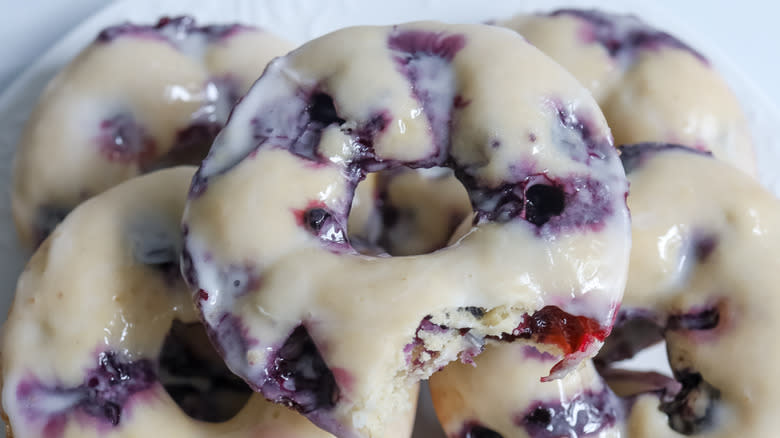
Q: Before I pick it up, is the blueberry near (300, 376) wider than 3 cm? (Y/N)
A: N
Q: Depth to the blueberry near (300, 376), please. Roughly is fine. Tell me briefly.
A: Around 20 cm.
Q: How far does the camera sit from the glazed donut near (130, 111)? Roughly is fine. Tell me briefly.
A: Maybe 25 cm.
